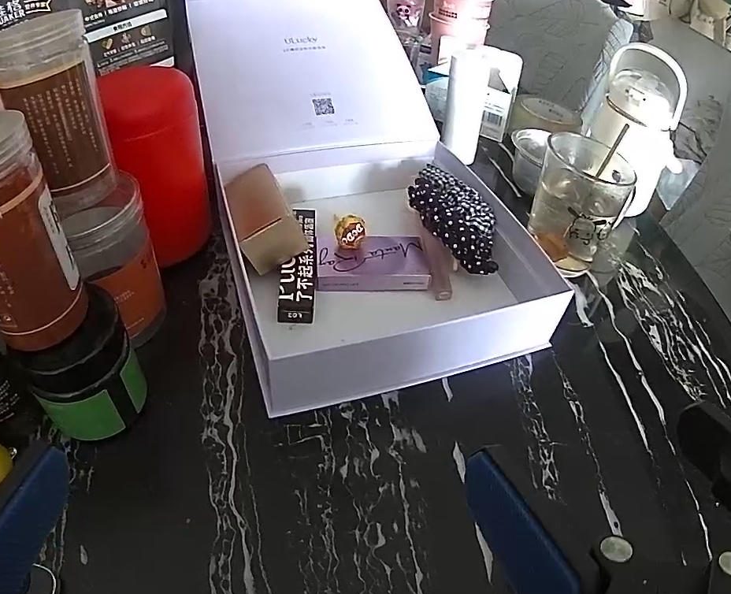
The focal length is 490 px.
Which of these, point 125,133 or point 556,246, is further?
point 556,246

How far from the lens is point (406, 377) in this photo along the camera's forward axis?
0.319 m

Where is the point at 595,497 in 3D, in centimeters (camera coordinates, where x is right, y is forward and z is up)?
(15.9, 27.7, -12.8)

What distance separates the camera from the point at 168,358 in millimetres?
318

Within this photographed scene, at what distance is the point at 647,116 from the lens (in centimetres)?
42.6

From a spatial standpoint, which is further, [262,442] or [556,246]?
[556,246]

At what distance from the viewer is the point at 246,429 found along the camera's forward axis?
0.288 m

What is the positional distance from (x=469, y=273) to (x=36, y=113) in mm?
327

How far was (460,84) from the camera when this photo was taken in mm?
480

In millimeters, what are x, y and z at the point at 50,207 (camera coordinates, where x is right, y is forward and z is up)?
(-147, 191, 44)

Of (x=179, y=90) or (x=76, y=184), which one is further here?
(x=179, y=90)

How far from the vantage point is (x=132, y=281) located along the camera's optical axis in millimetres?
286

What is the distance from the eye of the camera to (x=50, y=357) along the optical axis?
0.701 feet

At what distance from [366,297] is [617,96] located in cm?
35.9

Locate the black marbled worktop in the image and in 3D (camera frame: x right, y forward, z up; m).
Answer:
[329, 562], at (-0.014, 0.236, -0.144)

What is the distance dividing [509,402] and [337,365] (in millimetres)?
130

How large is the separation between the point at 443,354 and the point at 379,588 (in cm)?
15.0

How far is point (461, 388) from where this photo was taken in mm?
329
